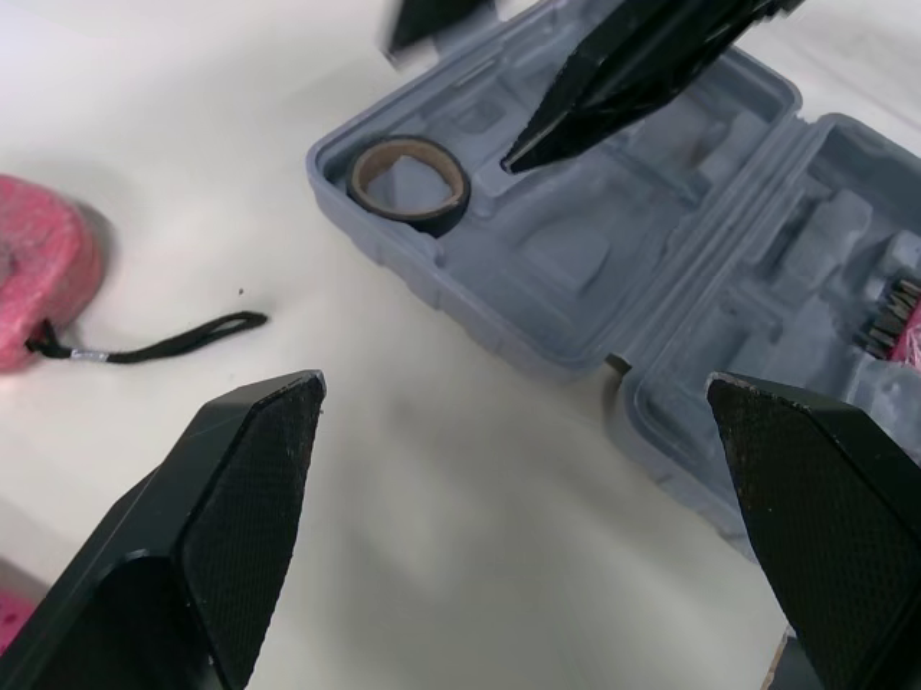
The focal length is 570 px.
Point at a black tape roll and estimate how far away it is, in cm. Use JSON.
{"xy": [436, 222], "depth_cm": 18.9}
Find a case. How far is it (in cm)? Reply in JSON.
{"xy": [730, 236], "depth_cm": 20.9}
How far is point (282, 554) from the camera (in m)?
0.080
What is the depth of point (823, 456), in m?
0.071
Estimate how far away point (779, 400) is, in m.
0.082
